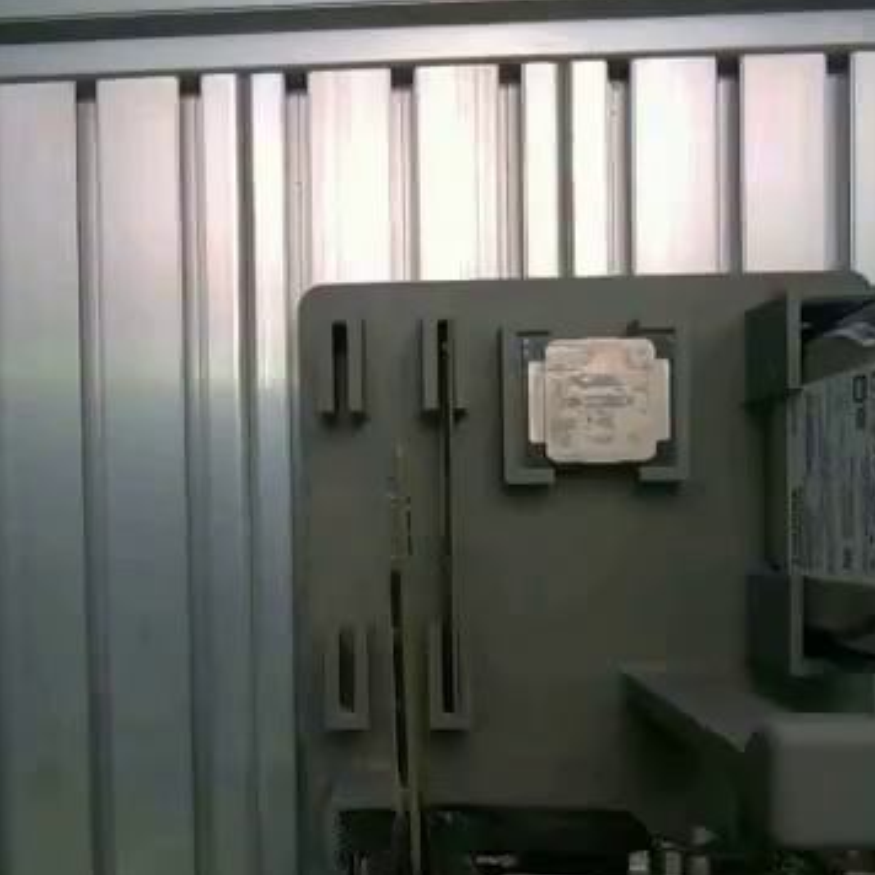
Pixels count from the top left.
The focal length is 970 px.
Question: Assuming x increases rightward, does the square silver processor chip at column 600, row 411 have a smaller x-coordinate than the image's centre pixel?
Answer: no

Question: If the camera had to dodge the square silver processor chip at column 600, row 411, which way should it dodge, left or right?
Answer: left

